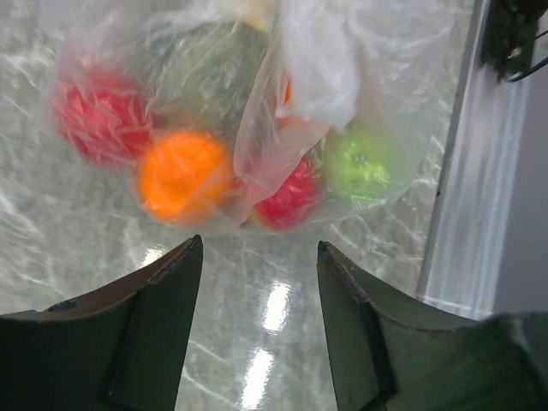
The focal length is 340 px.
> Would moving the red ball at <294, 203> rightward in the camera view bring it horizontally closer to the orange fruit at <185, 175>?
No
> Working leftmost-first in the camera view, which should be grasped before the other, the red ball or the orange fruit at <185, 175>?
The orange fruit
